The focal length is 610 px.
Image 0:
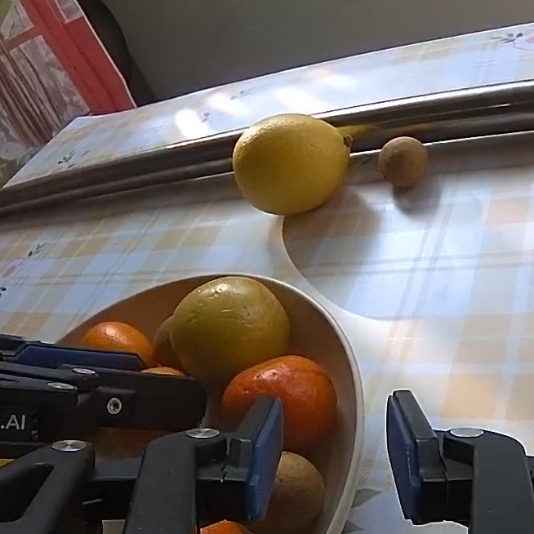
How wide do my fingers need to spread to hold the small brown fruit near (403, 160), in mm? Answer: Roughly 27 mm
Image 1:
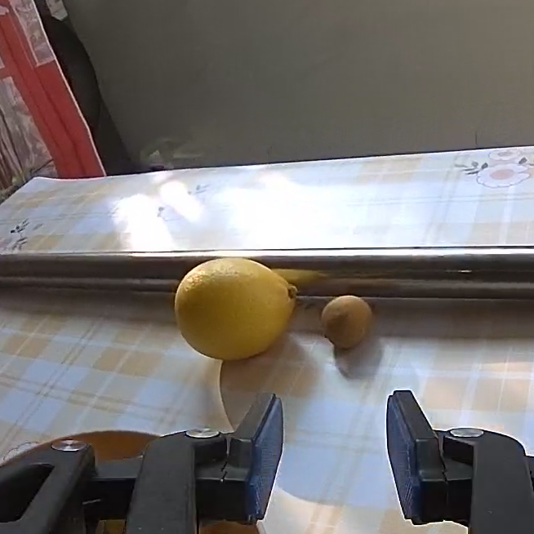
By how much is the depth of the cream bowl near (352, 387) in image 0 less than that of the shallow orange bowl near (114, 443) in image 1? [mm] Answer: 70 mm
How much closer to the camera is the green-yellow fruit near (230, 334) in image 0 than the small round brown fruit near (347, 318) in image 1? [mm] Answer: 90 mm
